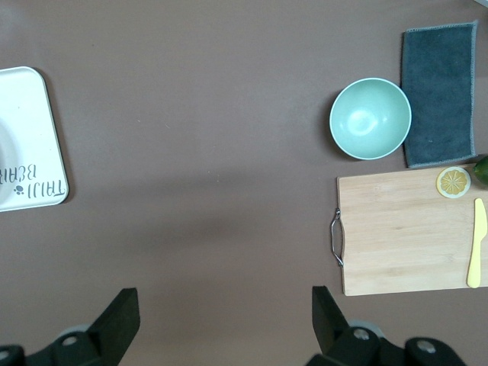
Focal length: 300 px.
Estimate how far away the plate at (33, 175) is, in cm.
58.0
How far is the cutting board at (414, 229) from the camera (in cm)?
55.1
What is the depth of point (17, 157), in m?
0.580
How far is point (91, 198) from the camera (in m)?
0.586
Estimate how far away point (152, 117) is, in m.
0.556
